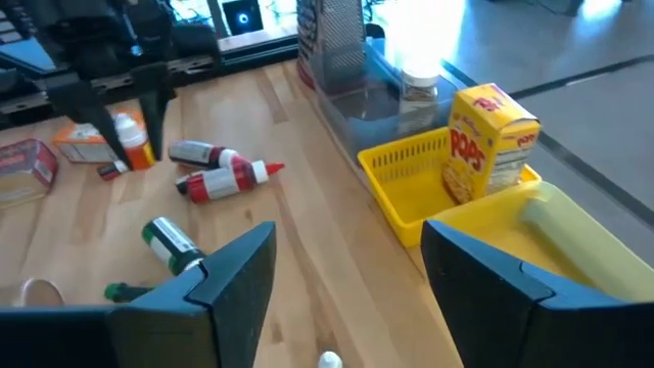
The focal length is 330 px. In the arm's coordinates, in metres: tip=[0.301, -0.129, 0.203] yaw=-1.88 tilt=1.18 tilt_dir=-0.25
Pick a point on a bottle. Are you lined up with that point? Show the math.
Bottle: at (223, 182)
Where the gripper would land if lowered straight down: below the image
Error right in the image ≈ -0.157 m
Error up in the image ≈ 0.222 m
Image right, in the arm's axes = (cos(yaw), sin(yaw)) = (cos(-1.88), sin(-1.88)) = (-0.304, -0.953)
Image up, in the arm's axes = (-sin(yaw), cos(yaw)) = (0.953, -0.304)
Move = error right * image right + error up * image up = -0.157 * (-0.304, -0.953) + 0.222 * (0.953, -0.304) = (0.259, 0.082) m
Target = tip + move = (0.301, -0.129) + (0.259, 0.082) = (0.560, -0.047) m
Length of the move = sqrt(0.259^2 + 0.082^2) = 0.272 m
Lined up (within 0.02 m)? 0.272 >= 0.02, so no
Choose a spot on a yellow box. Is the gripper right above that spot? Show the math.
Yellow box: at (494, 127)
Where the gripper would land if lowered straight down: below the image
Error right in the image ≈ 0.121 m
Error up in the image ≈ 0.167 m
Image right, in the arm's axes = (cos(yaw), sin(yaw)) = (cos(-1.88), sin(-1.88)) = (-0.304, -0.953)
Image up, in the arm's axes = (-sin(yaw), cos(yaw)) = (0.953, -0.304)
Move = error right * image right + error up * image up = 0.121 * (-0.304, -0.953) + 0.167 * (0.953, -0.304) = (0.122, -0.166) m
Target = tip + move = (0.301, -0.129) + (0.122, -0.166) = (0.423, -0.295) m
Length of the move = sqrt(0.122^2 + (-0.166)^2) = 0.206 m
Lined up (within 0.02 m)? 0.206 >= 0.02, so no
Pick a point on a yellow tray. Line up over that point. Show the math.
Yellow tray: at (401, 164)
Where the gripper would land if lowered straight down: below the image
Error right in the image ≈ 0.056 m
Error up in the image ≈ 0.234 m
Image right, in the arm's axes = (cos(yaw), sin(yaw)) = (cos(-1.88), sin(-1.88)) = (-0.304, -0.953)
Image up, in the arm's axes = (-sin(yaw), cos(yaw)) = (0.953, -0.304)
Move = error right * image right + error up * image up = 0.056 * (-0.304, -0.953) + 0.234 * (0.953, -0.304) = (0.206, -0.125) m
Target = tip + move = (0.301, -0.129) + (0.206, -0.125) = (0.507, -0.254) m
Length of the move = sqrt(0.206^2 + (-0.125)^2) = 0.241 m
Lined up to begin with (within 0.02 m)? 0.241 >= 0.02, so no
